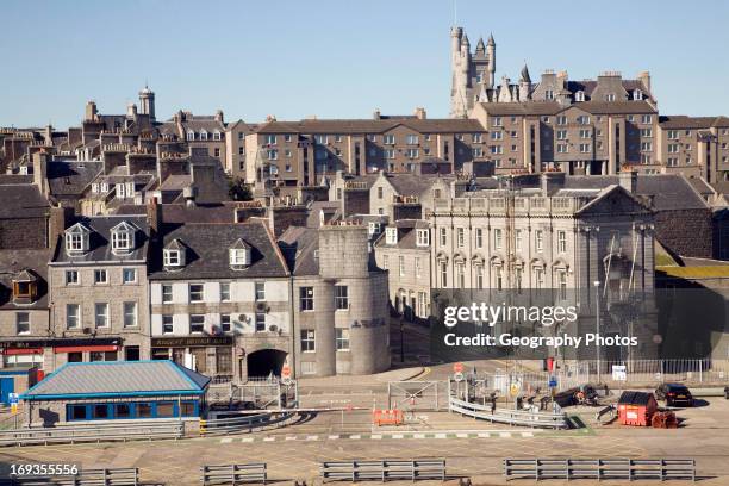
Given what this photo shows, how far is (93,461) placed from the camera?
62.3 meters

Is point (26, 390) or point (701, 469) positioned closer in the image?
point (701, 469)

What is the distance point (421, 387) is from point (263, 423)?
1056cm

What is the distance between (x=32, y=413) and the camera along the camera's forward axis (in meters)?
67.9

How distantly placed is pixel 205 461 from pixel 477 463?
11.4 meters

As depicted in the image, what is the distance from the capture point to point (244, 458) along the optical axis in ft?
203

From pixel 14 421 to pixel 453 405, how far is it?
21.1m

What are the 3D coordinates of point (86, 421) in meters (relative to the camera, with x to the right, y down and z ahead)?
(-12.91, 8.27, 68.19)

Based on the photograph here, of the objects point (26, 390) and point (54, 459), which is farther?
point (26, 390)

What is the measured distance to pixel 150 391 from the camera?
223ft

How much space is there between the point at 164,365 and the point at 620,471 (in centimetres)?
2337

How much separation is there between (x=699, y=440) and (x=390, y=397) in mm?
15114

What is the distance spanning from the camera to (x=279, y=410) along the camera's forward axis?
69.3m

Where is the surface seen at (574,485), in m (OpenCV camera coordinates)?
(8.09, 9.32, 56.50)

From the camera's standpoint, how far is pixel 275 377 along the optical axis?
79.8 m

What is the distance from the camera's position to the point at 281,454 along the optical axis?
205 feet

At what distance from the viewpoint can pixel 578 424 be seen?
224ft

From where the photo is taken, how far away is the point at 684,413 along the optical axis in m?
70.4

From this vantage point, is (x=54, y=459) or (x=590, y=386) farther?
(x=590, y=386)

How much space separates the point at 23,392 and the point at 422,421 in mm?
20724

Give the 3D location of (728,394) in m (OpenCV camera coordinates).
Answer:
(18.44, 7.69, 74.44)
